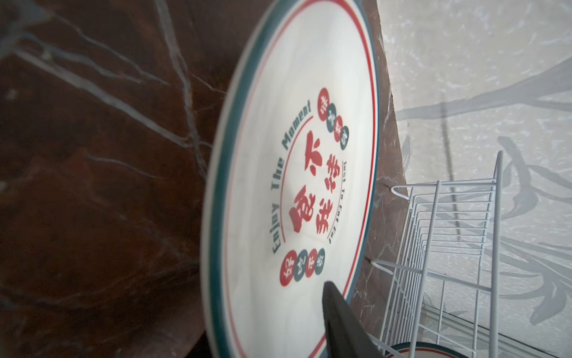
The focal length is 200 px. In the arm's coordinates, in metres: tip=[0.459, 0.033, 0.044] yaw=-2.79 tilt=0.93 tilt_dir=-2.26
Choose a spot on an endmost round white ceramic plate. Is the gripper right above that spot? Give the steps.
Endmost round white ceramic plate: pixel (289, 197)
Spot straight below the gripper: (267, 282)
Gap right in the image ≈ 0.019 m
Gap up in the image ≈ 0.040 m
Image right, in the arm's axes = (cos(yaw), sin(yaw)) = (cos(-2.79), sin(-2.79)) = (-0.939, -0.344)
Image up, in the arm's axes = (-sin(yaw), cos(yaw)) = (0.344, -0.939)
Move = gap right * image right + gap up * image up = 0.019 * (-0.939, -0.344) + 0.040 * (0.344, -0.939) = (-0.004, -0.044) m
Target = tip + move = (0.459, 0.033) + (-0.004, -0.044) = (0.455, -0.011) m
Distance to move = sqrt((-0.004)^2 + (-0.044)^2) = 0.044 m
Lined up (within 0.02 m)? 0.044 >= 0.02, so no
